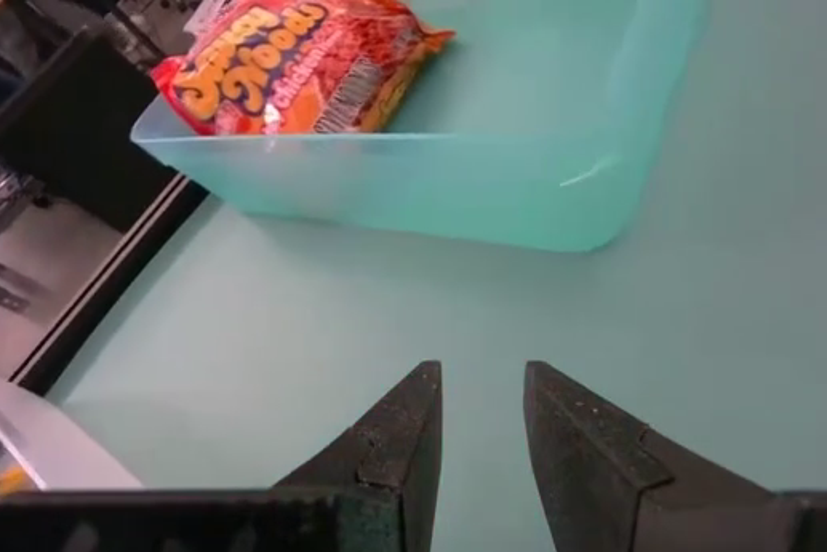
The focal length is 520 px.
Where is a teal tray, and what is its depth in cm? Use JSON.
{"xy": [507, 160], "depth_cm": 15.2}
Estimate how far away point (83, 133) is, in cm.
195.8
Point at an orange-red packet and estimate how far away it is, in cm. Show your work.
Location: (301, 64)
Endpoints: (157, 67), (418, 67)
Span in pixels = 418 - 157 = 261 px
Physical span ≈ 13.7 cm
Depth = focal length · physical span / span in pixels = 520 · 13.7 / 261 = 27.3 cm
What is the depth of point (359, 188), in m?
0.209
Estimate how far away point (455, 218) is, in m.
0.202
